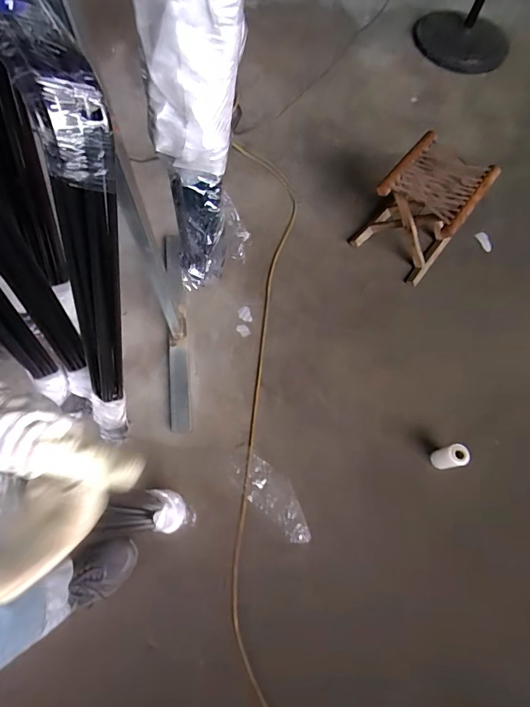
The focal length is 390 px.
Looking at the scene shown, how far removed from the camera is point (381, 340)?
1080mm

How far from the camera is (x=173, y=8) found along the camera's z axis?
0.870ft

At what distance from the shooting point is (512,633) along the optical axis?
871 millimetres

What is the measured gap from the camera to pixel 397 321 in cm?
108.3

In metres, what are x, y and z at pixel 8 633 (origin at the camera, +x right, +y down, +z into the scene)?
(-0.356, 0.390, 0.547)

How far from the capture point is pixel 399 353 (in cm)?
103.6

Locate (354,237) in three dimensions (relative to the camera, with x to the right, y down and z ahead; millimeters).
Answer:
(276, -357, 1211)

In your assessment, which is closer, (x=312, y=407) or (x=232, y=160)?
(x=312, y=407)

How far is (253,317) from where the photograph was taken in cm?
114.3

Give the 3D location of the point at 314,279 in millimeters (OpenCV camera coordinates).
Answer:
(151, -228, 1208)

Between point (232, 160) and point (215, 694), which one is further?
point (232, 160)

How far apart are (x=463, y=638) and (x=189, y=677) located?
2.001 ft

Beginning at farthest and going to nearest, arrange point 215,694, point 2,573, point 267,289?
point 267,289
point 215,694
point 2,573

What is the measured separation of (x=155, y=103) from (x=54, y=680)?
1139mm

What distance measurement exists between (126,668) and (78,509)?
2.885 ft

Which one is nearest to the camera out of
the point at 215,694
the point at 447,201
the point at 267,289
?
the point at 215,694

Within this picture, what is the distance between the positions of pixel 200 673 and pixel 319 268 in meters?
1.07

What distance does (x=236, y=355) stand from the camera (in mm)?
1104

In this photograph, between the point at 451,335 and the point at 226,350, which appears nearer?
the point at 451,335

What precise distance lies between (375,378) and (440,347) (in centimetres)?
17.7

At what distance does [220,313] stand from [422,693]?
1007mm

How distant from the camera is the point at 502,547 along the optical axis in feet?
3.06

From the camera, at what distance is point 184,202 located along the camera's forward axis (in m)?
0.39
